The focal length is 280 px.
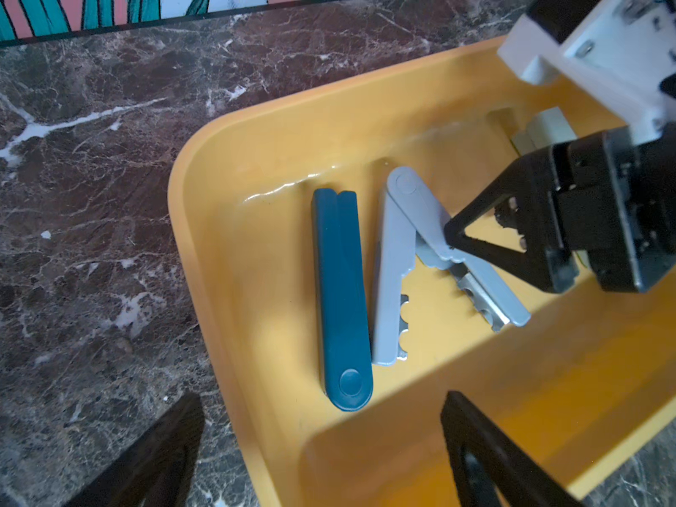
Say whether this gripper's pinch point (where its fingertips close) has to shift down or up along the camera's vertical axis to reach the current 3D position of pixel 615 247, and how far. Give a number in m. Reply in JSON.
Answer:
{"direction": "up", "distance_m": 0.050}

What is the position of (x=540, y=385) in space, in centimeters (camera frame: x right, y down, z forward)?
(14.9, 9.1, 22.3)

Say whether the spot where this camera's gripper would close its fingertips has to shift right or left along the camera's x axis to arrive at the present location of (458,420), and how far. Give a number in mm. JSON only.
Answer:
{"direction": "right", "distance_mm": 42}

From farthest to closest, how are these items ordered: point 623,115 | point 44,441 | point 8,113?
point 8,113 → point 44,441 → point 623,115

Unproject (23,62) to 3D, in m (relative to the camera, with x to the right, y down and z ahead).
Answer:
(-0.267, -0.152, 0.220)

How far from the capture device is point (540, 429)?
188mm

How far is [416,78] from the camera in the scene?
20.9 cm

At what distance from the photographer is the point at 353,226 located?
21.0 cm

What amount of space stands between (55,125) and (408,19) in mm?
356

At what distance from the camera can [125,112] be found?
0.227m

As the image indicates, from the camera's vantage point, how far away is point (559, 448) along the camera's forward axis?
170 millimetres

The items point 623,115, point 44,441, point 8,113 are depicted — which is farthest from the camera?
point 8,113

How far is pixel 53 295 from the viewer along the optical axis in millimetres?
184

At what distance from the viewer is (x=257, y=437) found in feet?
0.420

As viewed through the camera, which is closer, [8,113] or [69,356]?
[69,356]

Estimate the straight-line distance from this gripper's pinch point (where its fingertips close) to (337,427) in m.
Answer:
0.118

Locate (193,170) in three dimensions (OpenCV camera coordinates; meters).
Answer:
(-0.083, -0.044, 0.156)

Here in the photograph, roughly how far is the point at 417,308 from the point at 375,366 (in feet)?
0.176

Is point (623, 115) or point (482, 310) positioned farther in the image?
point (482, 310)

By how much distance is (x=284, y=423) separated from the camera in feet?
0.625

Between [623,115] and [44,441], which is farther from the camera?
[44,441]

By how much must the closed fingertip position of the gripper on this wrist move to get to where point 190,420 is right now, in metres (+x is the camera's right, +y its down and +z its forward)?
(-0.039, 0.000, -0.011)

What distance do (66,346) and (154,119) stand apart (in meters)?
0.174

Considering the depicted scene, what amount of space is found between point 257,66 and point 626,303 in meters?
0.384

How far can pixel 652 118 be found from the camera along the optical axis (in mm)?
133

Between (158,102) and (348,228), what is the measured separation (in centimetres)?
19.6

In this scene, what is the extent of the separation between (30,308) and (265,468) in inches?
7.58
